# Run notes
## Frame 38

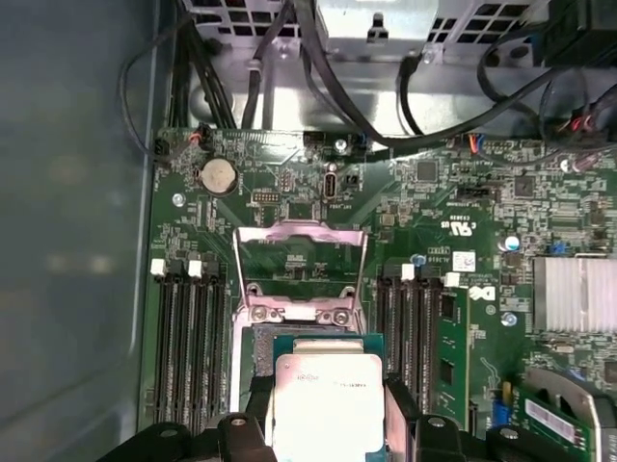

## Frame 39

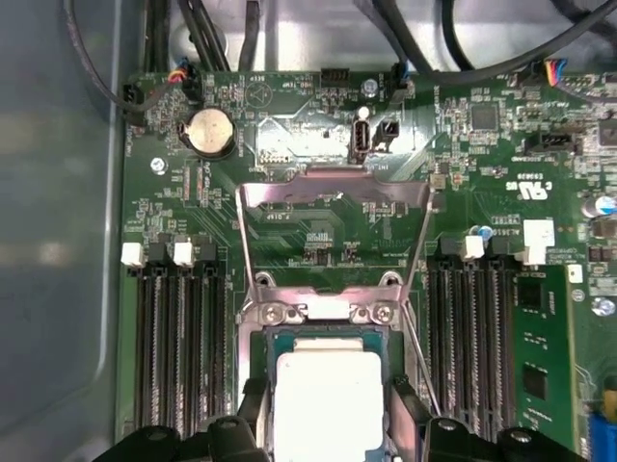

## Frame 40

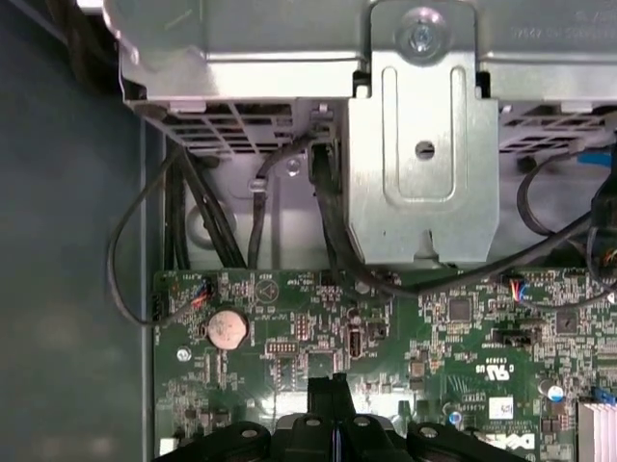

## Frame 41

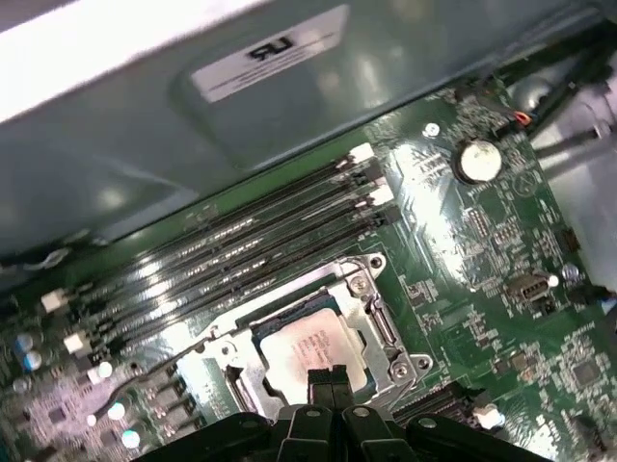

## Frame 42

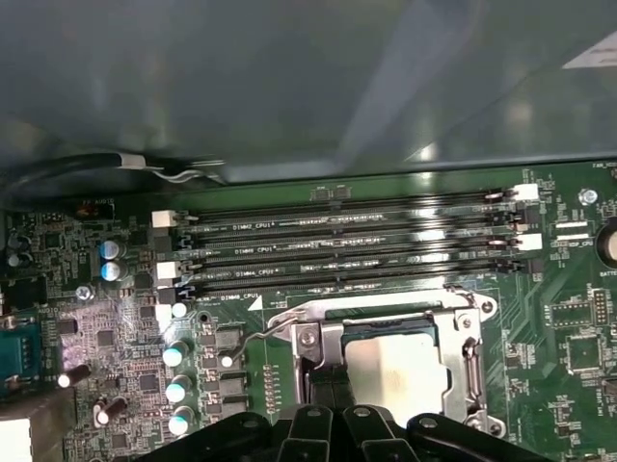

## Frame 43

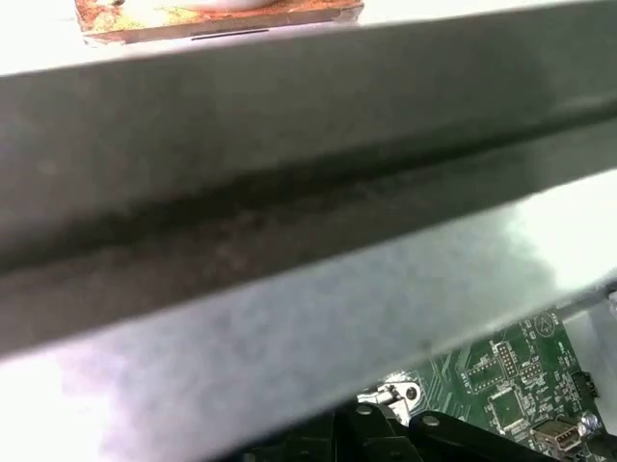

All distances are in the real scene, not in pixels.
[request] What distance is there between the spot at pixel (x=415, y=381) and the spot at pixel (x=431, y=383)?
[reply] roughly 0.8 cm
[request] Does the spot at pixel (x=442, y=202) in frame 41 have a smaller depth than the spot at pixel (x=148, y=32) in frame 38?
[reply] yes
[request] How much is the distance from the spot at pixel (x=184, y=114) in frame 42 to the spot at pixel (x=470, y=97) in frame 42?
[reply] roughly 6.5 cm
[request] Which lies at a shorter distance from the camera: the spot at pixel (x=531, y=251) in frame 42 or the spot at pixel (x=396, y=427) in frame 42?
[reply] the spot at pixel (x=396, y=427) in frame 42
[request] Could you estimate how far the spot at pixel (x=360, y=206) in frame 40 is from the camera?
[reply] roughly 12.0 cm
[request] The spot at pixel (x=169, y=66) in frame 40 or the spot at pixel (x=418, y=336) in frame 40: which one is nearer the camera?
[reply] the spot at pixel (x=169, y=66) in frame 40
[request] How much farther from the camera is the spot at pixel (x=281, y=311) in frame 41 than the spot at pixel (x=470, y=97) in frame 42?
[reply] 9.7 cm
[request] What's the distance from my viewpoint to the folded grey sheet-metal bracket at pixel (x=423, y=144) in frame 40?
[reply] roughly 12.1 cm
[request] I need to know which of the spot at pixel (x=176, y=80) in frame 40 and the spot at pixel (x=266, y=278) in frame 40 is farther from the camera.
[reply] the spot at pixel (x=266, y=278) in frame 40
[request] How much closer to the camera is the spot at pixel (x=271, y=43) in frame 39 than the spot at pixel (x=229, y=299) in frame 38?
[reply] 3.0 cm
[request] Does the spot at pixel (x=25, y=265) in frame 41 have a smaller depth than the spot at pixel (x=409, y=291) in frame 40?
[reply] yes
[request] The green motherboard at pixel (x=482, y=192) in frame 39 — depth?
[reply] roughly 17.0 cm
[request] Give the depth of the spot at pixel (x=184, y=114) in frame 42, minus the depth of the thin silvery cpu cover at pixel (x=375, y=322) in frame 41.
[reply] -9.2 cm
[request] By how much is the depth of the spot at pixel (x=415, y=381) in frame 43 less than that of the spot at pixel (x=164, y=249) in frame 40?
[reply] 4.1 cm
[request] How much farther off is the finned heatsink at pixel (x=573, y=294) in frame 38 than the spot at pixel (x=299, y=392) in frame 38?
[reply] roughly 5.7 cm
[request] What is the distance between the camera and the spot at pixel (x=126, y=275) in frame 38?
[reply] roughly 20.4 cm
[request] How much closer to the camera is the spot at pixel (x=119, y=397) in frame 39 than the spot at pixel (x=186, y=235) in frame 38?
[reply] 6.4 cm
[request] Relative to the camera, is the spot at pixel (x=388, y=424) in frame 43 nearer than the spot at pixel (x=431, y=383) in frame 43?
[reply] yes
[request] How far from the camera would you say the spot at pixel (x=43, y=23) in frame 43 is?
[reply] roughly 18.8 cm
